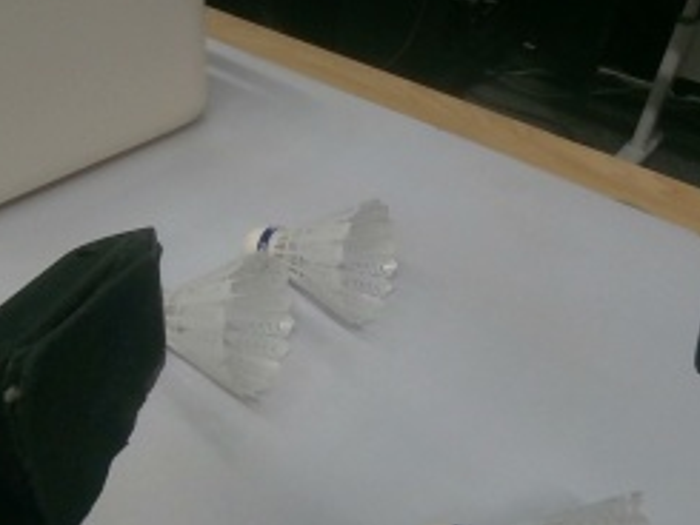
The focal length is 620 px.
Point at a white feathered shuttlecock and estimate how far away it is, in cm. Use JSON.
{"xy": [227, 315], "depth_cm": 25.1}
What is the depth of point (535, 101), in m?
1.967
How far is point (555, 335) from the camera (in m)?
0.327
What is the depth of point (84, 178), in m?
0.402
